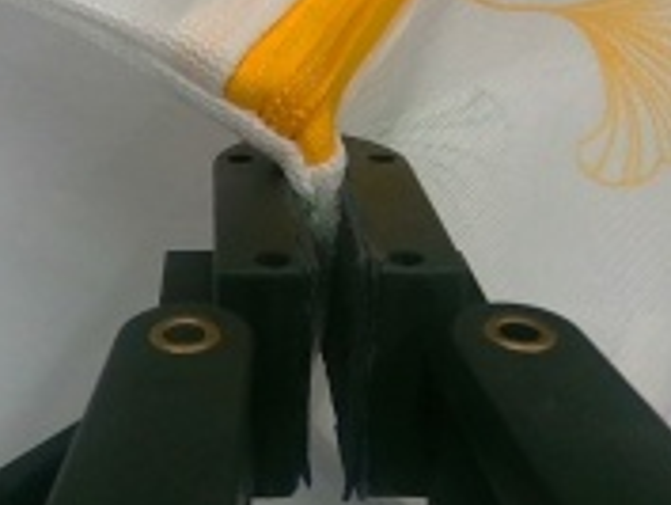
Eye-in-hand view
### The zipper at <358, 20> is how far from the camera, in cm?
12.4

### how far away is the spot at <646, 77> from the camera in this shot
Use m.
0.172

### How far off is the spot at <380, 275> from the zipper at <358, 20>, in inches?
2.2

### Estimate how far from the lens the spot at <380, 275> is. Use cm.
8.2

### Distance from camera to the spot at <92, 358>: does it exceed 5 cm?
yep

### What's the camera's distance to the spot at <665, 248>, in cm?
15.2

